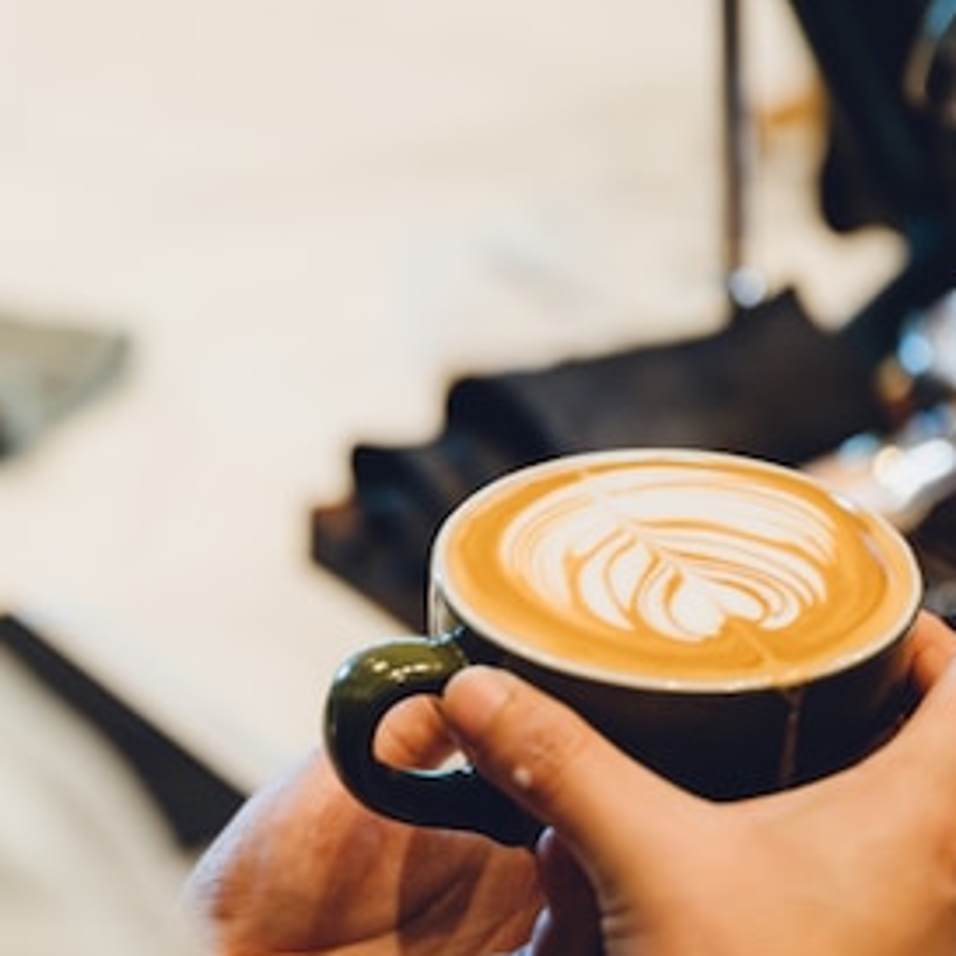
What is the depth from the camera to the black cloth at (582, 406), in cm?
126.4
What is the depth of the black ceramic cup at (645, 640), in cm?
78.3
